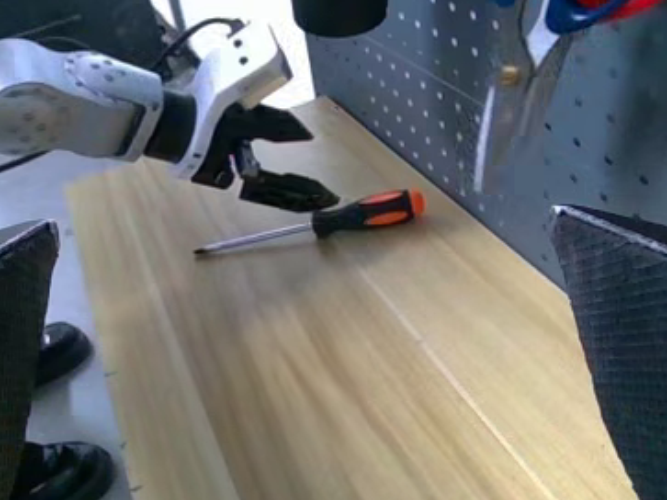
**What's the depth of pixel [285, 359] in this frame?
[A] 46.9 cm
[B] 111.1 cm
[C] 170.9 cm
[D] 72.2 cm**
A

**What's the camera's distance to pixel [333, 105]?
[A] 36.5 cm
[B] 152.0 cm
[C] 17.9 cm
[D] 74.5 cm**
D

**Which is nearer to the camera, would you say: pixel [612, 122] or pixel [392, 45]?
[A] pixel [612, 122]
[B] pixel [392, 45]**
A

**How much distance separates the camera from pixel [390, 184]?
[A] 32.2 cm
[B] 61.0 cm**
B

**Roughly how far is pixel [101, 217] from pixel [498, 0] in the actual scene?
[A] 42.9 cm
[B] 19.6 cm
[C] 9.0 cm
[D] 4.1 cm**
A

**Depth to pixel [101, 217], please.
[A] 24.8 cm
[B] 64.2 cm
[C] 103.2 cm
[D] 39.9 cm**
B

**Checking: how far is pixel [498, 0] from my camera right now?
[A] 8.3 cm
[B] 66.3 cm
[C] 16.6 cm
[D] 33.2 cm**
D

